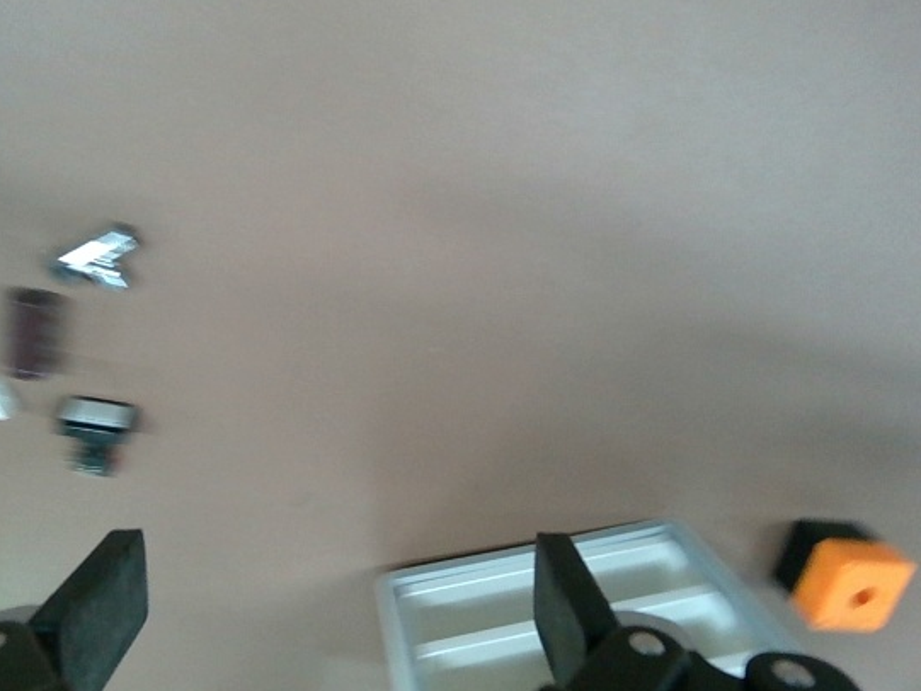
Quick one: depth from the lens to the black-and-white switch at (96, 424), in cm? It's 48.9 centimetres away.
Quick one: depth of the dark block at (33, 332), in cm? It's 46.4 centimetres away.
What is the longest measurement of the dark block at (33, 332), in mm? I'd say 67 millimetres.
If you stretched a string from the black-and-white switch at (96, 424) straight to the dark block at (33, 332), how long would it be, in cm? ~8.1 centimetres
